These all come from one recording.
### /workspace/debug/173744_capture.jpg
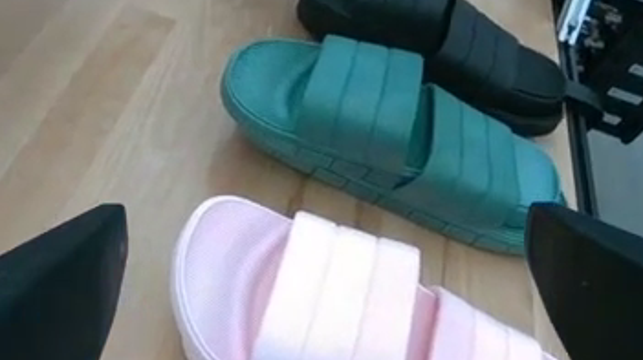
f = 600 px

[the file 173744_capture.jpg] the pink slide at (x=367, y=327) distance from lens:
29.4 cm
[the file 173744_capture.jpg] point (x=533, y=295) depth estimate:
44.8 cm
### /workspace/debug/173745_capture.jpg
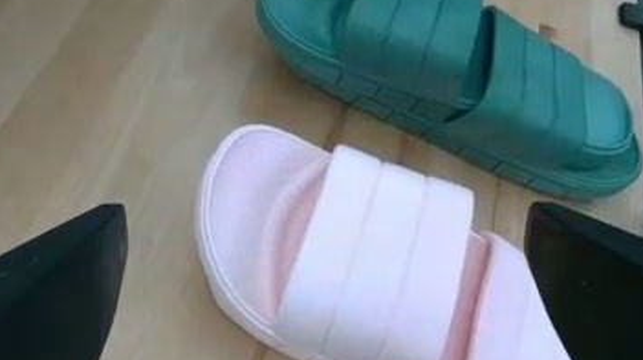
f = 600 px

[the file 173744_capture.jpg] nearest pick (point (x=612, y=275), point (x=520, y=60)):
point (x=612, y=275)
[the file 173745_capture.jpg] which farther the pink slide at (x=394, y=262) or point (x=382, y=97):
point (x=382, y=97)
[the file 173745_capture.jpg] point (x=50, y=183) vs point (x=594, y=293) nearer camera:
point (x=594, y=293)
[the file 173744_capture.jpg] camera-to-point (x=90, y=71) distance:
45.0 cm
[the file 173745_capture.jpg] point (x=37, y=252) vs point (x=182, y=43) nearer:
point (x=37, y=252)
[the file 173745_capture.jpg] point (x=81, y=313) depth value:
8.7 cm
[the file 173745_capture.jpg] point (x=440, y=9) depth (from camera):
34.5 cm
